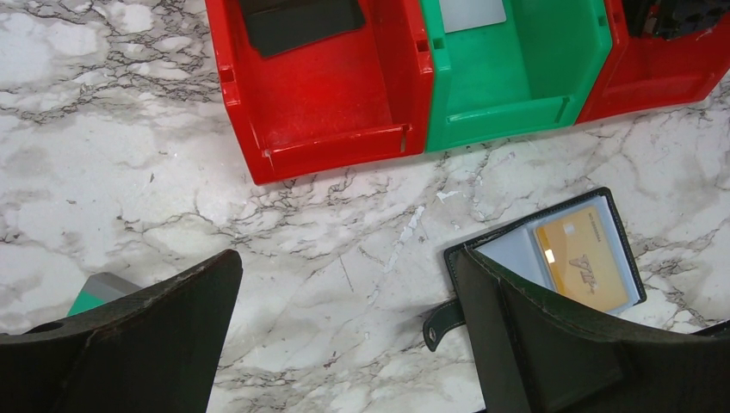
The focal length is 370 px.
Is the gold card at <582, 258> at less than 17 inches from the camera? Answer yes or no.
yes

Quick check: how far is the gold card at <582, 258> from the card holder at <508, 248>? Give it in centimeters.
approx. 6 centimeters

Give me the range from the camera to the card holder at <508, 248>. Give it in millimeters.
approx. 292 millimeters

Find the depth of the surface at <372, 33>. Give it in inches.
approx. 11 inches

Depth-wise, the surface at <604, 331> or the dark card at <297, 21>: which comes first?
the surface at <604, 331>

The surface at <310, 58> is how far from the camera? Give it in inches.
approx. 11 inches

